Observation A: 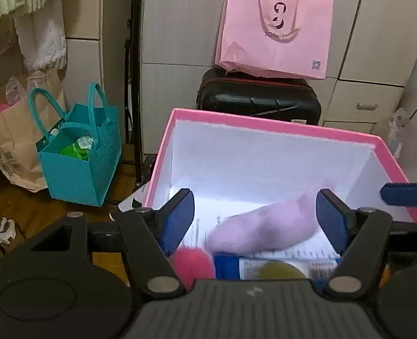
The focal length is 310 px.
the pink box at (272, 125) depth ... 0.27 metres.
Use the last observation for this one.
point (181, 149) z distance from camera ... 0.29 metres.
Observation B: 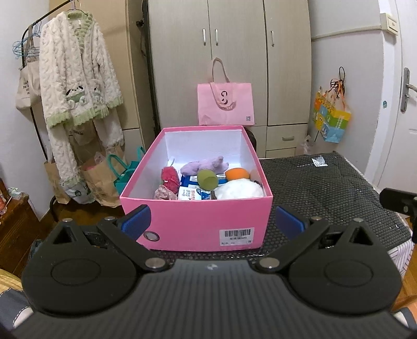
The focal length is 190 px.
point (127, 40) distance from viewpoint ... 1.00 metres.
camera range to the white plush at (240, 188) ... 0.27 metres.
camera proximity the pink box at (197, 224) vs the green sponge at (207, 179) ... The pink box.
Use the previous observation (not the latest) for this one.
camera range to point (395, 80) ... 1.03 metres.
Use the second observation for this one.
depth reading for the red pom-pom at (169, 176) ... 0.40 metres.
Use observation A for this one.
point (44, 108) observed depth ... 0.89 metres.
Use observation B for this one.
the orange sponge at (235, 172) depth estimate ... 0.40 metres.
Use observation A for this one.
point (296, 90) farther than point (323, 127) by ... 0.59 metres.
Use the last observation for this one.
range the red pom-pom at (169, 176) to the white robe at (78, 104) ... 0.76 metres.
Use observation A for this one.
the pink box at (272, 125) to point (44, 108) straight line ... 0.86 metres.
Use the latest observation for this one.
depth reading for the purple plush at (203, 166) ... 0.43 metres.
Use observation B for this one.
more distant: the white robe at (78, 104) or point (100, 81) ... Point (100, 81).
